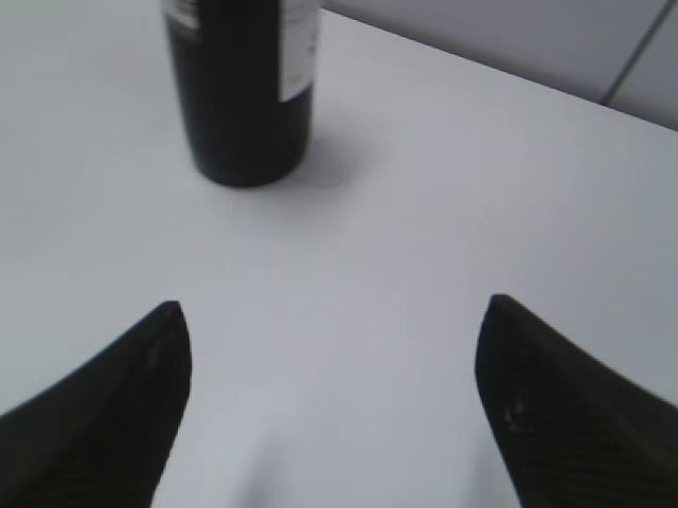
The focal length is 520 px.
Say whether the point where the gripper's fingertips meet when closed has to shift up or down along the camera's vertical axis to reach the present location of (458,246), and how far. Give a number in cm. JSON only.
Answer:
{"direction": "up", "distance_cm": 2.1}

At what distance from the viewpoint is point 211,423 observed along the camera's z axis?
0.168m

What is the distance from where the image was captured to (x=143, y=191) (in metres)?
0.221

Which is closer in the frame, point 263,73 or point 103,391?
point 103,391

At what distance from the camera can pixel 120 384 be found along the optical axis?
0.276ft

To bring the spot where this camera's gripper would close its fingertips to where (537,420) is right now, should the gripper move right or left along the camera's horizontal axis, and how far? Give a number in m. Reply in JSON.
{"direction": "right", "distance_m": 0.036}

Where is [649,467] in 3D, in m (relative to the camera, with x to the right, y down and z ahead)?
(0.037, 0.028, 0.063)

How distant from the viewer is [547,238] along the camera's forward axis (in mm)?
215

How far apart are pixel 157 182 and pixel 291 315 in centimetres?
8.7

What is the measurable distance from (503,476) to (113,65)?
254 millimetres

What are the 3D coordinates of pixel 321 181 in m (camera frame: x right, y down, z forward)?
(-0.009, -0.023, 0.228)

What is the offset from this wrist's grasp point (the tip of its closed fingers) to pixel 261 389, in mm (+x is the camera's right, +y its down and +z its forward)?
(-26, 27, 54)

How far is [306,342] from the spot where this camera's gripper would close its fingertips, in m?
0.066

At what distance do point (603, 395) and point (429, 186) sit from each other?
0.509 feet

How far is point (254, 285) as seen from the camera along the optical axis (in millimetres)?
197

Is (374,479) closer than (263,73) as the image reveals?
Yes

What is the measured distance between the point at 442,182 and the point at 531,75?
4.63 inches

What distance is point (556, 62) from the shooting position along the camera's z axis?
0.292 m

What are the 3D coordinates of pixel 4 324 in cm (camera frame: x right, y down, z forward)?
(-11.8, 3.1, 18.4)

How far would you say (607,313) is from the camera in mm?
197

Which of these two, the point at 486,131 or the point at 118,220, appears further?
the point at 486,131

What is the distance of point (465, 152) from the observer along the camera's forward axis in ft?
0.793

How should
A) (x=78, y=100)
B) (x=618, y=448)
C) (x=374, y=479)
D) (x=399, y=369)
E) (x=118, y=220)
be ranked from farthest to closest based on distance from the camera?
(x=78, y=100), (x=118, y=220), (x=399, y=369), (x=374, y=479), (x=618, y=448)

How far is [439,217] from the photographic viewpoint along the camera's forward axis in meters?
0.220

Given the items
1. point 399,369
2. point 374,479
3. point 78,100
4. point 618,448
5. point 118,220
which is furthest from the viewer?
point 78,100

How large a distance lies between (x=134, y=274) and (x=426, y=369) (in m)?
0.114

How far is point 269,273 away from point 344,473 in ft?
0.250
